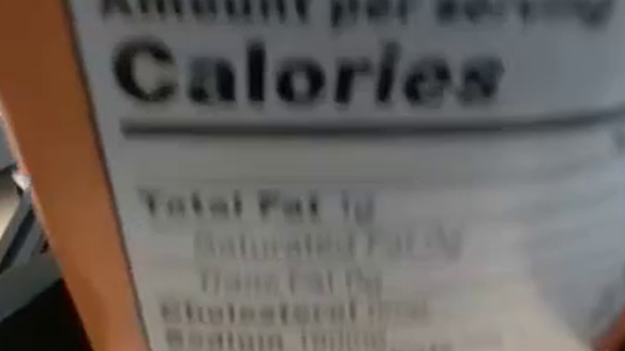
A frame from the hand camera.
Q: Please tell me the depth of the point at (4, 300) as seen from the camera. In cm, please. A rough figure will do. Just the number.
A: 7
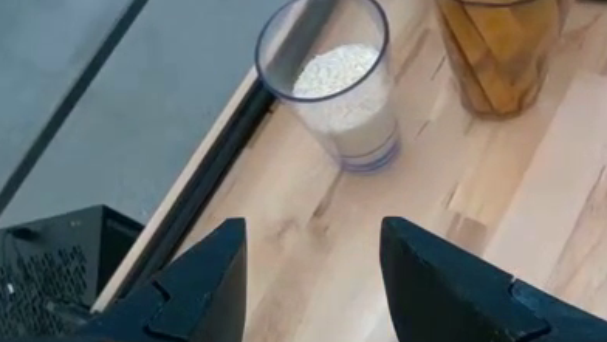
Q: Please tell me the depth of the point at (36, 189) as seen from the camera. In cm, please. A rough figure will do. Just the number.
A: 172
